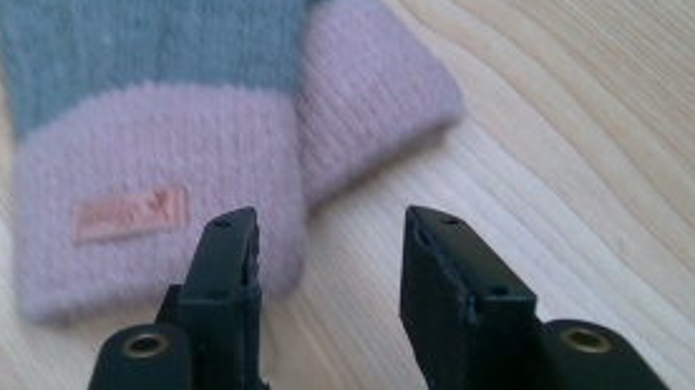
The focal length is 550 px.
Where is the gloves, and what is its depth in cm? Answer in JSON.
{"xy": [154, 64], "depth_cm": 15.3}
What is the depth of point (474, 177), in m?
0.168
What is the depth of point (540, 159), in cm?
17.1
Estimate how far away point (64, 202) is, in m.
0.144
